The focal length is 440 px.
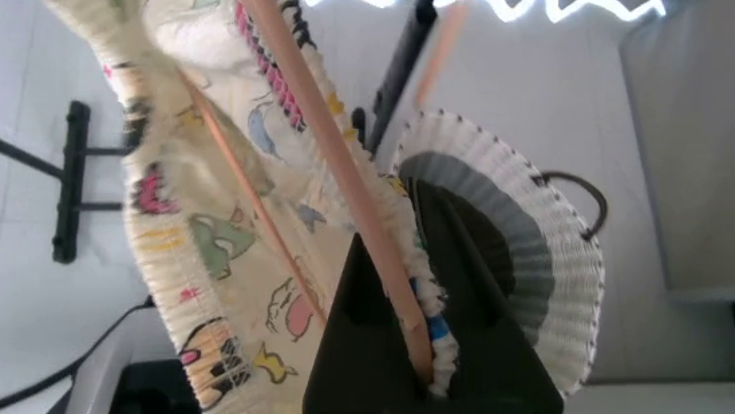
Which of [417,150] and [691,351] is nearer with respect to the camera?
[417,150]

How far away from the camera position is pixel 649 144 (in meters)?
1.179

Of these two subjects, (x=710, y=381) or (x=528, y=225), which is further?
(x=710, y=381)

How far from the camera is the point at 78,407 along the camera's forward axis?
74.6cm

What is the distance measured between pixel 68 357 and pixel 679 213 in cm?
154.4

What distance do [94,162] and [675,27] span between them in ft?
5.074

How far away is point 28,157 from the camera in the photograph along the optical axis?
2.865ft

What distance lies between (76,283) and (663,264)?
1481 millimetres

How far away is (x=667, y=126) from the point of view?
44.89 inches

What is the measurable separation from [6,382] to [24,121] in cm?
60.5

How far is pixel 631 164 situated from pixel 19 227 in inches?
61.95

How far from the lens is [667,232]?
1.135 m

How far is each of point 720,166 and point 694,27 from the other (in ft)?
1.224

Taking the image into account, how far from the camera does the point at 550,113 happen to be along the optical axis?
1.192 m

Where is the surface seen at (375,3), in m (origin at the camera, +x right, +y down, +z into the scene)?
(0.023, -0.565, 1.179)

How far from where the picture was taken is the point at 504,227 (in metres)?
0.920

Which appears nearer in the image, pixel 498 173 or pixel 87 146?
pixel 498 173

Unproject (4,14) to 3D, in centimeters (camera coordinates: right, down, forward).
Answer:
(-89.1, -47.4, 102.4)

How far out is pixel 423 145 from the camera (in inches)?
31.46

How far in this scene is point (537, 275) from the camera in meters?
0.869

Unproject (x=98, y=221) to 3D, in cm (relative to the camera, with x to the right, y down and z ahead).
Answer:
(-65.2, 3.6, 102.5)
